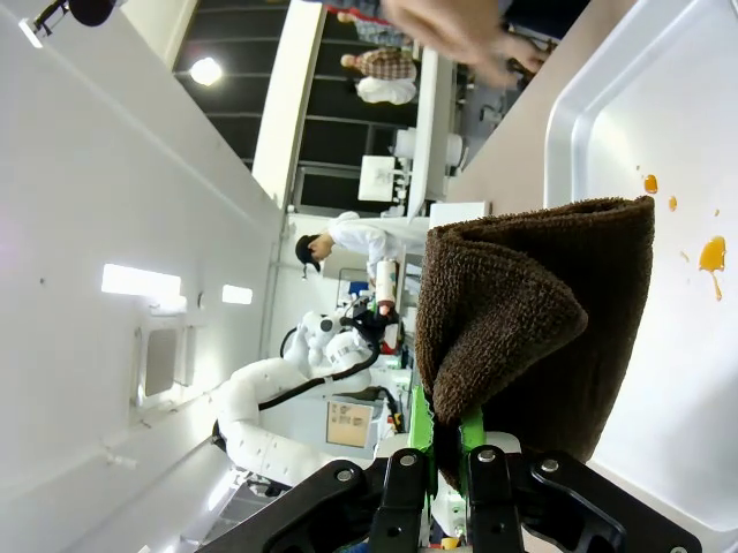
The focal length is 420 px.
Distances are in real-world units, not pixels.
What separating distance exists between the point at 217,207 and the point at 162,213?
110.5cm

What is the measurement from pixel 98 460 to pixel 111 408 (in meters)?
0.355

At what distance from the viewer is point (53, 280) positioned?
1.734 metres

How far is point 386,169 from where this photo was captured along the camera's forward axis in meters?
5.270

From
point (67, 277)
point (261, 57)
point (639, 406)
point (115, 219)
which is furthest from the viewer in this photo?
point (261, 57)

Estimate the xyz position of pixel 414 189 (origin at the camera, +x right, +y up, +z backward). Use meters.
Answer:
(0.267, 0.515, -2.130)

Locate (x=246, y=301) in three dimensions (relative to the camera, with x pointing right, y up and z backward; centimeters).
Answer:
(-146.8, -15.7, -515.4)

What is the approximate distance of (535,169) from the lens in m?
0.497

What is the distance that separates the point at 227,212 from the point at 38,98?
9.244 feet

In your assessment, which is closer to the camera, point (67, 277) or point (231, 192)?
point (67, 277)

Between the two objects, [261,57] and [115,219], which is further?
[261,57]

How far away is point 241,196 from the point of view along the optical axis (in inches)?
181.54

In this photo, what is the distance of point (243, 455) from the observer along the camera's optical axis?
0.915 meters

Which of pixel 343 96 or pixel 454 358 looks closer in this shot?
pixel 454 358

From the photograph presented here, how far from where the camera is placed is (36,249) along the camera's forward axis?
157.8 cm

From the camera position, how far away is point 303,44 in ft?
20.475

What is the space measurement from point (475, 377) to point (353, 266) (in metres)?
6.310

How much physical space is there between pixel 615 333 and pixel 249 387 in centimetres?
101.3

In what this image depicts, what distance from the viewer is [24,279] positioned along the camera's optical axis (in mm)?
1514

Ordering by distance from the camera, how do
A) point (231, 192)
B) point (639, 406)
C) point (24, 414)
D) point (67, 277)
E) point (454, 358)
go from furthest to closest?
point (231, 192) → point (67, 277) → point (24, 414) → point (639, 406) → point (454, 358)

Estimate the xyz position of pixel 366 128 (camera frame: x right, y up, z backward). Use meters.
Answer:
(0.051, 2.665, -6.658)

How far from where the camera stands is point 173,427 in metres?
3.189

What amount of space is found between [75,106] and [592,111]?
2.298m
